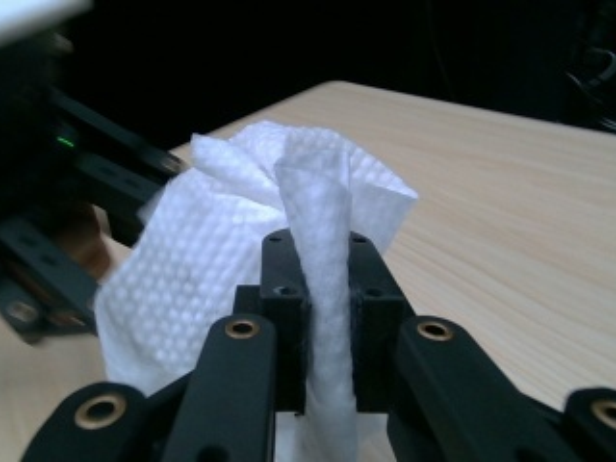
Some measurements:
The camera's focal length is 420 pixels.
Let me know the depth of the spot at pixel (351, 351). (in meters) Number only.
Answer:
0.082
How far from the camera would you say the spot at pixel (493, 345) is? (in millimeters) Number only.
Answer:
244
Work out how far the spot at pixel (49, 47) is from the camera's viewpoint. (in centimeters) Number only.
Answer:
12.3
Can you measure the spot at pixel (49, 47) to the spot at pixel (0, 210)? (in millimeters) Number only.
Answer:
55
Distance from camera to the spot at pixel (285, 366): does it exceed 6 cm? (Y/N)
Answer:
Y
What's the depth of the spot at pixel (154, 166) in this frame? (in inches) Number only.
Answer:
6.3
